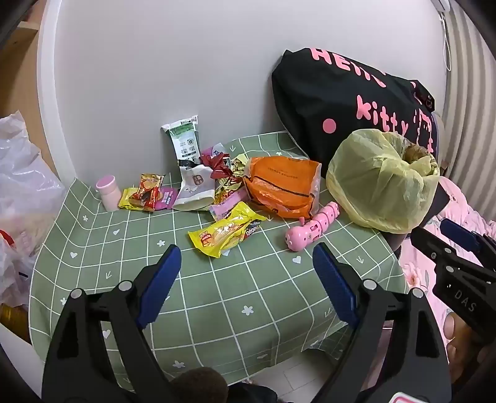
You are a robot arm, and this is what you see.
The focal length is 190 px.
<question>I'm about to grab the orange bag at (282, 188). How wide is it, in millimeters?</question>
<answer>Best guess: 133 millimeters.</answer>
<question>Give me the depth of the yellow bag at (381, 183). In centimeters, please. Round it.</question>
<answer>The camera is 27 centimeters from the yellow bag at (381, 183).</answer>
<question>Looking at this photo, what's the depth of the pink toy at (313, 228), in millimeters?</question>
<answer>Its depth is about 282 millimeters.</answer>
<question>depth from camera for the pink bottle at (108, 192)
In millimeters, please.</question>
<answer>About 321 millimeters from the camera.</answer>
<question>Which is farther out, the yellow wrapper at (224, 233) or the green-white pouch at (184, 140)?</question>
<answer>That's the green-white pouch.</answer>
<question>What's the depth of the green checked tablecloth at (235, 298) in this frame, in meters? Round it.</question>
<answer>It's about 0.22 meters away.</answer>
